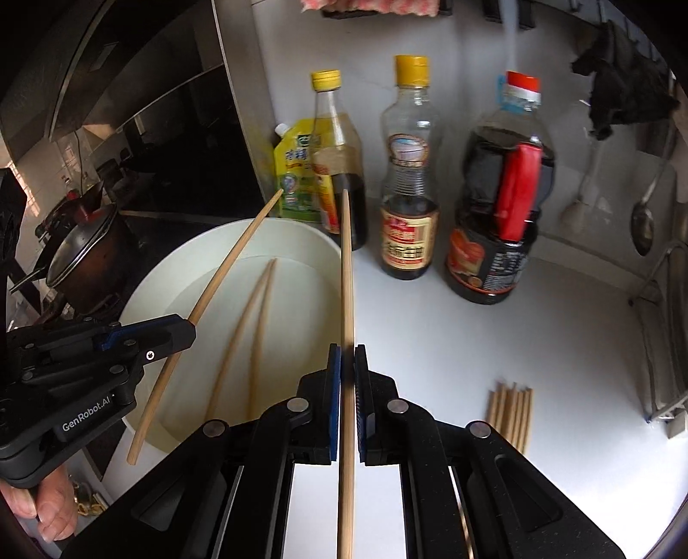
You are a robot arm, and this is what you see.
Q: Please tell me the depth of the counter at (495,344) as seen from the camera.
A: ~260 millimetres
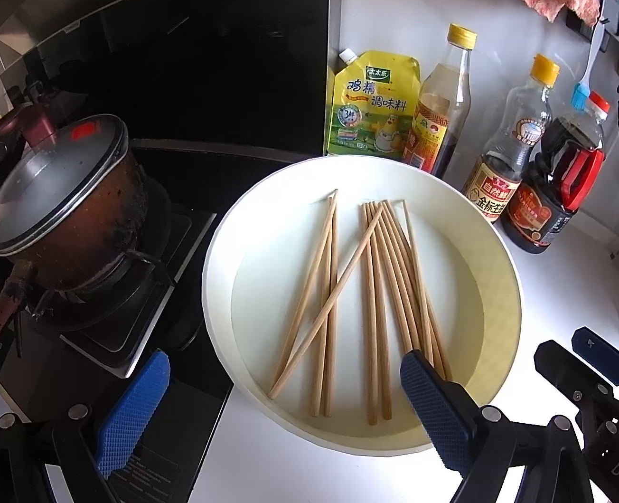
Q: Please tell me the depth of the spot at pixel (142,312) as seen from the camera.
A: ~272 millimetres
